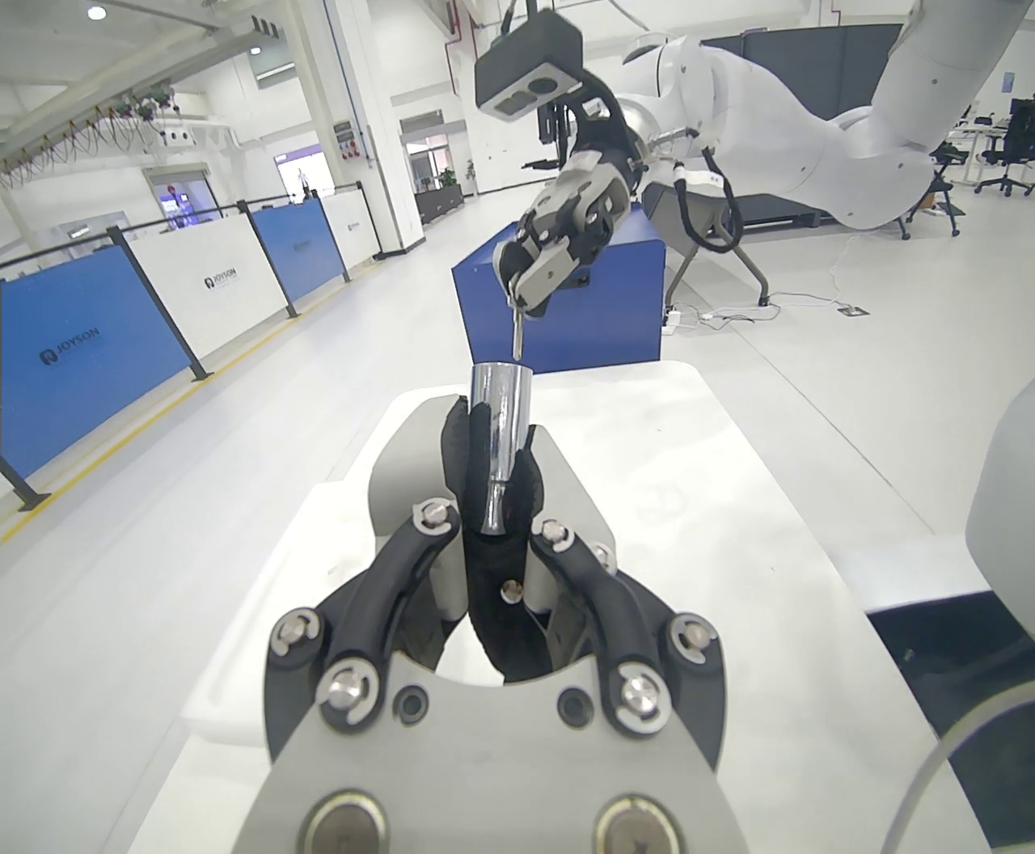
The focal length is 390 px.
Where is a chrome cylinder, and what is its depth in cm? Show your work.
Location: (501, 386)
Edges: (494, 534), (502, 363)
Span in the image = sqrt((502 - 494)**2 + (534 - 363)**2) = 171 px
True span ~ 5.3 cm
Depth = focal length * true span / span in the image = 390 * 5.3 / 171 = 12.1 cm
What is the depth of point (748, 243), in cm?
344.1
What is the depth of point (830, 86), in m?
2.896
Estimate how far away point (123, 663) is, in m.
1.087
